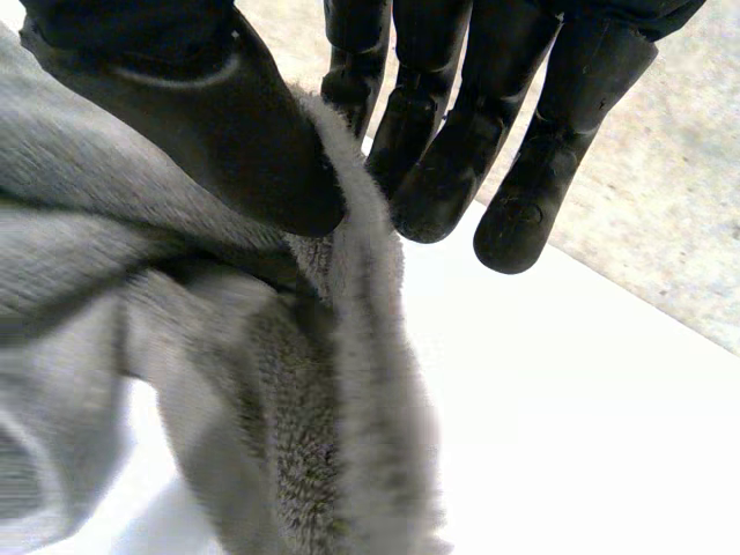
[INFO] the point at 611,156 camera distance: 46.1 centimeters
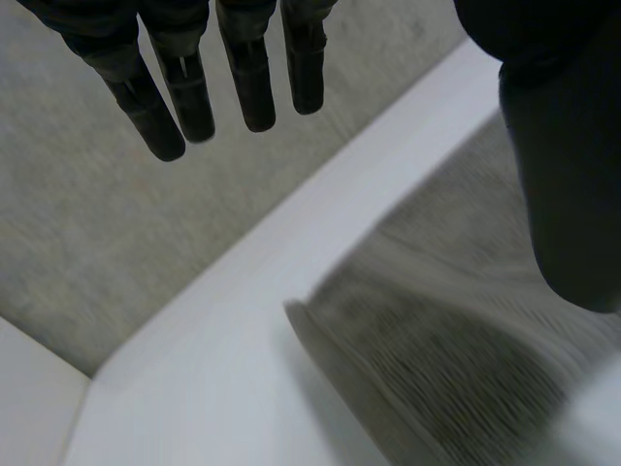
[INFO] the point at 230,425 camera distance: 28.0 centimeters
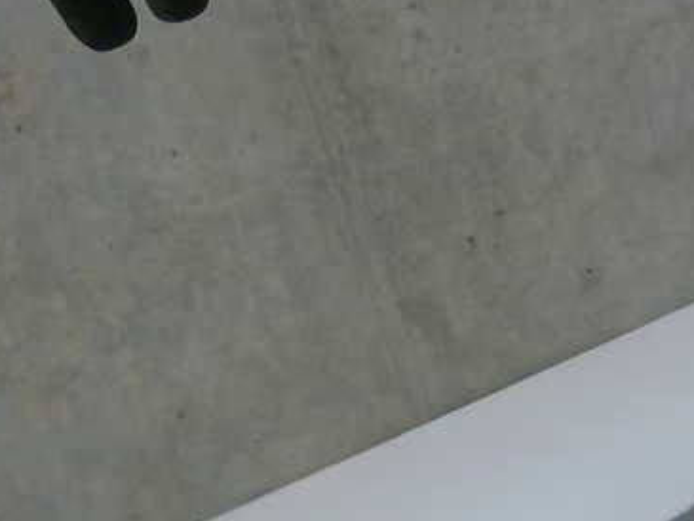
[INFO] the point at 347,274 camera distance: 69.6 centimeters
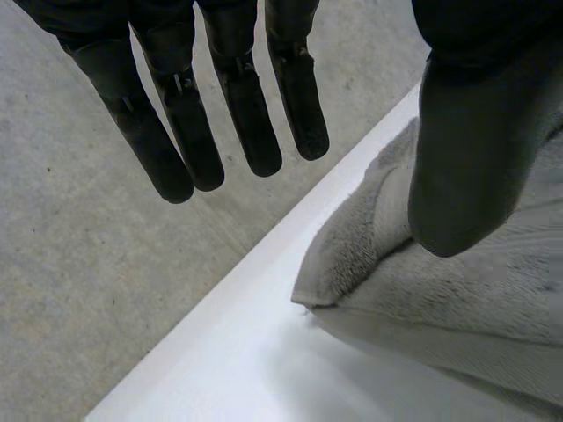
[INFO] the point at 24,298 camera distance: 50.3 centimeters
